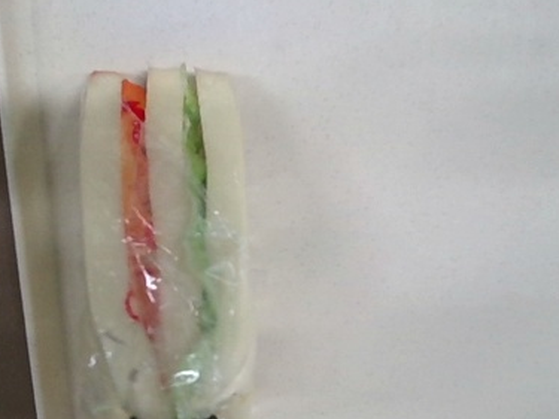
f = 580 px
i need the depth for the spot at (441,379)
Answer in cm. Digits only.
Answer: 25.1
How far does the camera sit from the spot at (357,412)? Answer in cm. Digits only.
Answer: 24.8
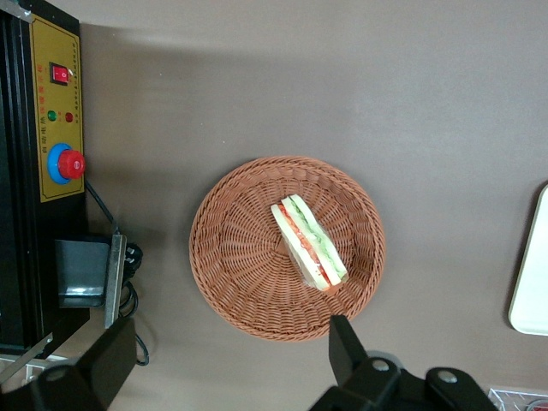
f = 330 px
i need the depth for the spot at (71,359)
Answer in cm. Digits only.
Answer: 61.5
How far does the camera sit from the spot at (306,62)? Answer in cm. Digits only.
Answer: 49.0
